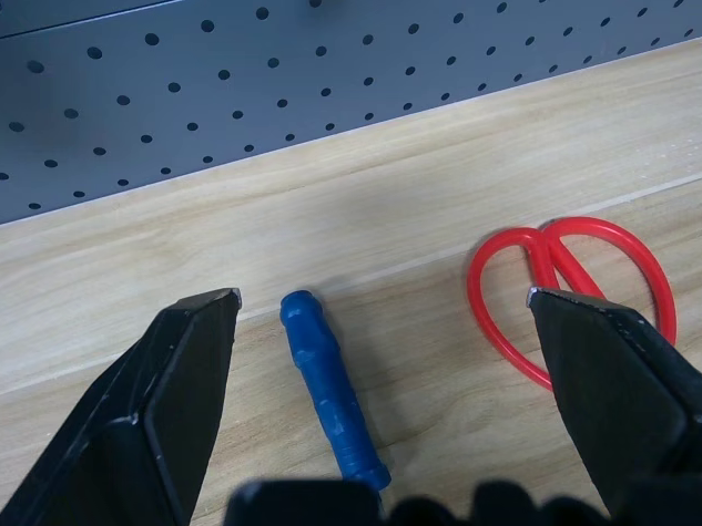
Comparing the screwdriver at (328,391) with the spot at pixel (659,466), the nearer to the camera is the spot at pixel (659,466).
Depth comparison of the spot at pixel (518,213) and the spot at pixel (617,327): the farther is the spot at pixel (518,213).
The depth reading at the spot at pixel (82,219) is 0.249 meters.
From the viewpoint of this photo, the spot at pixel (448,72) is 0.250 meters away.
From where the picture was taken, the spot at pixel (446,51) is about 0.238 meters away.
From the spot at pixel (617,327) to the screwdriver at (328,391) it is 0.119 meters.
